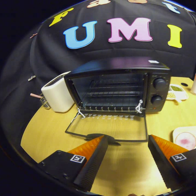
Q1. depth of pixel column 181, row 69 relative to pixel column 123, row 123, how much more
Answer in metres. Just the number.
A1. 0.261

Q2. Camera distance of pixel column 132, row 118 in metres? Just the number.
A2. 0.289

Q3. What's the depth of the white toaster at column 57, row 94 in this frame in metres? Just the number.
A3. 0.363

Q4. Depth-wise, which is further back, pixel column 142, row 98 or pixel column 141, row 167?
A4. pixel column 142, row 98

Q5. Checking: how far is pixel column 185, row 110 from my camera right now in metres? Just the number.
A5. 0.221

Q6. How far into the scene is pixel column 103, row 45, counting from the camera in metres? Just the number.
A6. 0.606

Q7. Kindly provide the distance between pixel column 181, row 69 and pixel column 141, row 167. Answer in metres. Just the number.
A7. 0.973

